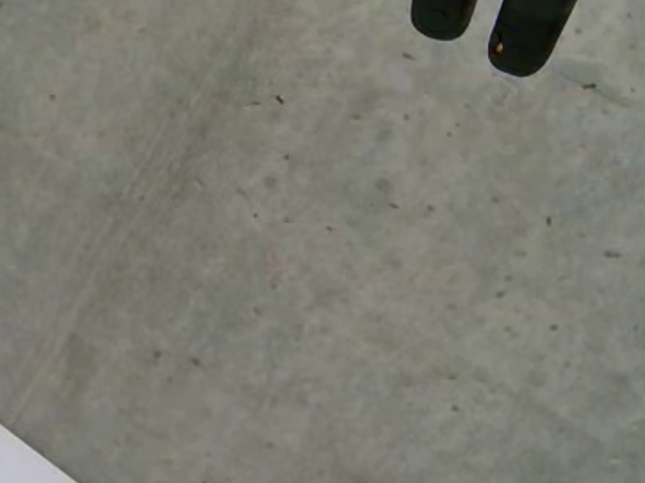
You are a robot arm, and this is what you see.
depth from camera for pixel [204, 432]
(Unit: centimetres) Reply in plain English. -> From the lens, pixel [204, 432] is about 66.5 centimeters away.
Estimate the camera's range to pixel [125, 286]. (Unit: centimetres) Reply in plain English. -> Seen from the camera, pixel [125, 286] lies at a depth of 68.0 centimeters.
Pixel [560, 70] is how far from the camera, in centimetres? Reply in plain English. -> Along the camera's viewing axis, pixel [560, 70] is 64.3 centimeters out.
